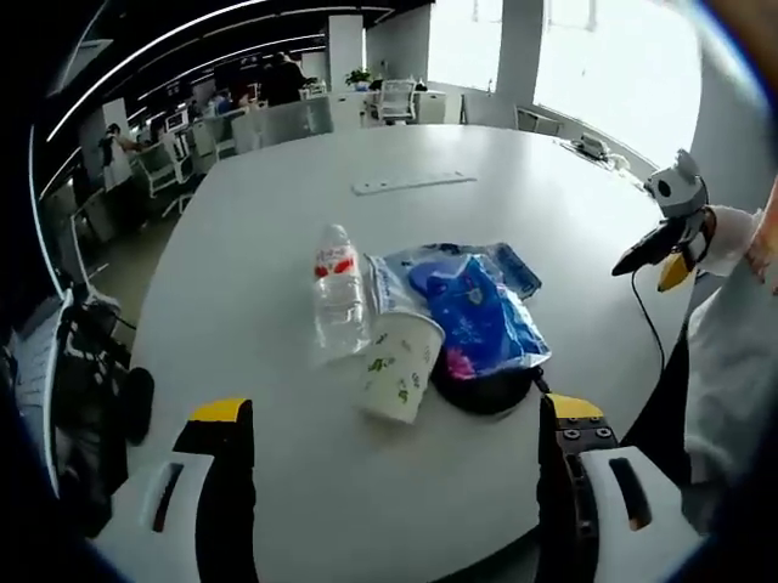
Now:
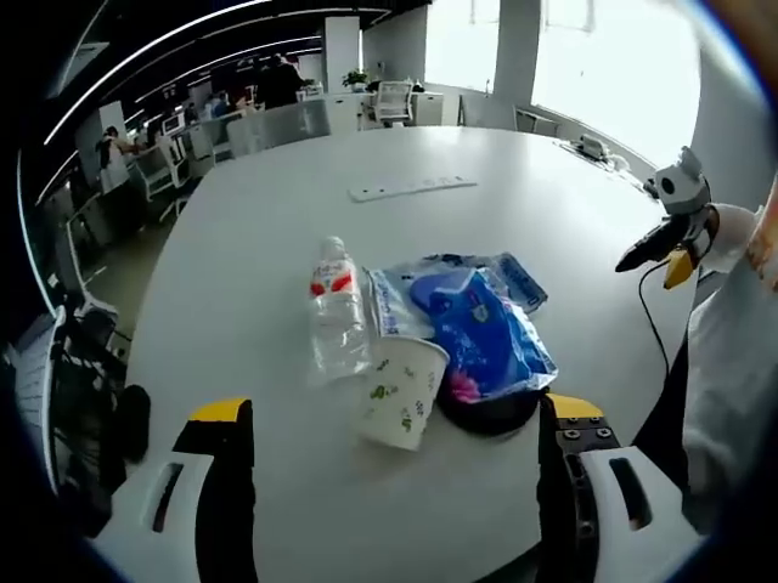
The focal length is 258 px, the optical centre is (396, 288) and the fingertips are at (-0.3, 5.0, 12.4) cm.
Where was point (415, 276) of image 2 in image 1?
[414, 262]
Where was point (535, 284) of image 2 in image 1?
[529, 272]
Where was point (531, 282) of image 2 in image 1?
[526, 269]
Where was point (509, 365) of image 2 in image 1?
[502, 344]
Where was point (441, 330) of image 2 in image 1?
[438, 313]
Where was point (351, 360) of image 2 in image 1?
[352, 339]
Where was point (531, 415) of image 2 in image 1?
[525, 399]
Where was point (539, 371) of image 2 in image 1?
[532, 351]
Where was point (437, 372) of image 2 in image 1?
[432, 346]
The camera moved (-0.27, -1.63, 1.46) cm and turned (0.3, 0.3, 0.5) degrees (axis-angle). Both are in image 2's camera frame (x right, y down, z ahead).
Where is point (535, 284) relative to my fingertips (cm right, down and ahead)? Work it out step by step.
In image 1: (529, 272)
Lens distortion: too large to triangulate
Estimated depth ≈ 29.0 cm
Right of the camera ≈ 17.5 cm
Down from the camera ≈ -0.5 cm
From the fingertips = (right, down, depth) - fingertips = (17.5, -0.5, 29.0) - (-0.3, 5.0, 12.4) = (17.8, -5.5, 16.6) cm
Between the fingers? no
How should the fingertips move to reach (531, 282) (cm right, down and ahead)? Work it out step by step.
In image 1: (526, 269)
Lens distortion: too large to triangulate
Estimated depth ≈ 29.5 cm
Right of the camera ≈ 17.2 cm
Down from the camera ≈ -0.8 cm
From the fingertips = (right, down, depth) - fingertips = (17.2, -0.8, 29.5) - (-0.3, 5.0, 12.4) = (17.5, -5.8, 17.1) cm
Between the fingers? no
